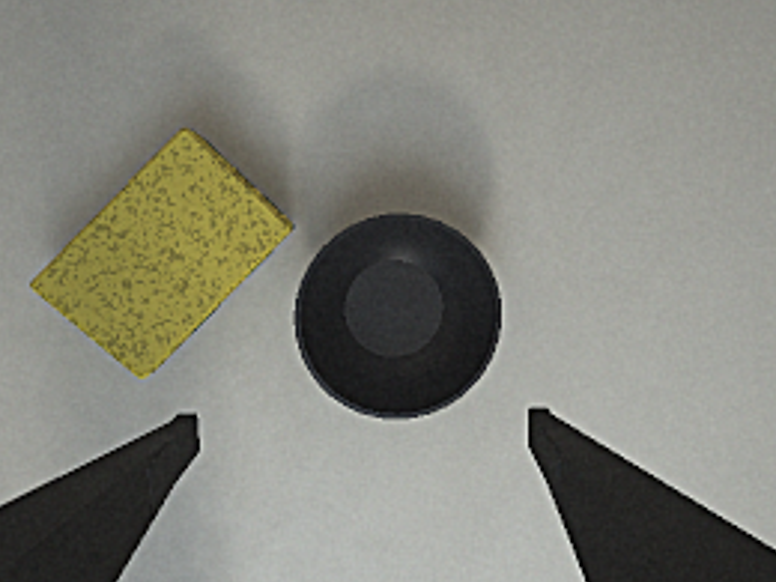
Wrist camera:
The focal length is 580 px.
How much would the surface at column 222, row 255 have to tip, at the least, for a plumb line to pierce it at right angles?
0°

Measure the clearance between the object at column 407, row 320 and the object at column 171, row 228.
2.0 centimetres

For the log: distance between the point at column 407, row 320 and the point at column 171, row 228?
13.3 centimetres

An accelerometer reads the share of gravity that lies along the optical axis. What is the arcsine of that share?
81°

